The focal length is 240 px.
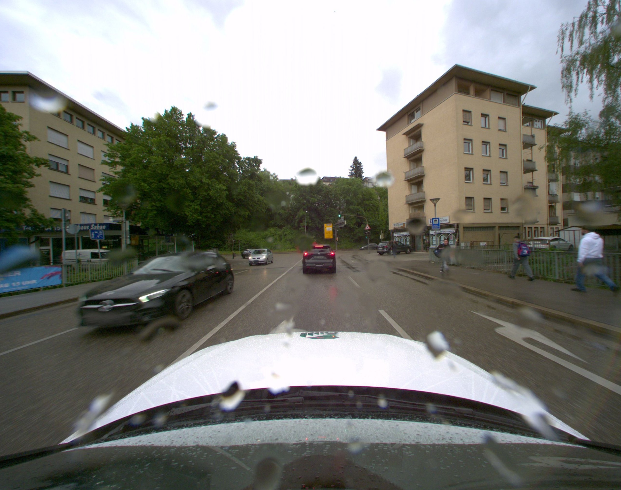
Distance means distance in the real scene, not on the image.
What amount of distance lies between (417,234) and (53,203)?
40.4m

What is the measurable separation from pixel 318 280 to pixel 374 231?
53784 millimetres

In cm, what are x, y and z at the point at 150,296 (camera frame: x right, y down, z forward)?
(-330, 105, 493)

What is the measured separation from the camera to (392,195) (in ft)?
105

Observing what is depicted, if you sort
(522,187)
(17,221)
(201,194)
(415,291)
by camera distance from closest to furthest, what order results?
(415,291), (17,221), (201,194), (522,187)

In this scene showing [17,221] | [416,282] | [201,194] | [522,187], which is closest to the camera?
[416,282]

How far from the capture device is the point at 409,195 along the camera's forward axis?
28.0m

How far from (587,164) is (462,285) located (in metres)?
18.7

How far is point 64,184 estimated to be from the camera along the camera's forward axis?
1026 inches

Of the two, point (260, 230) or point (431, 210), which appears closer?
point (431, 210)

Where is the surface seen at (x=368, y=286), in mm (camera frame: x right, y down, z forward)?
(2064, 1468, 8374)

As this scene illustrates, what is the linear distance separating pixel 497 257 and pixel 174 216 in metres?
25.3

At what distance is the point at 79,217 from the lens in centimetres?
2766

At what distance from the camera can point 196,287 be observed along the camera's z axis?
18.9 ft

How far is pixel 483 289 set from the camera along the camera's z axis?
6860 millimetres

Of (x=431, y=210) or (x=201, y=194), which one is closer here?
(x=201, y=194)

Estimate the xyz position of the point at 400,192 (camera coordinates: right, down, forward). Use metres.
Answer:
(11.74, -6.85, 30.37)

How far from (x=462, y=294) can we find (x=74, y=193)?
3777 centimetres

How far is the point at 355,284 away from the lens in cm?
887

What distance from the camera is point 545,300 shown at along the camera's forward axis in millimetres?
5450

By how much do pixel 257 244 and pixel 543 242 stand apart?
5080 cm

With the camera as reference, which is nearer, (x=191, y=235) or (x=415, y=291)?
(x=415, y=291)

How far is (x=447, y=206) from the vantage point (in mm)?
23667
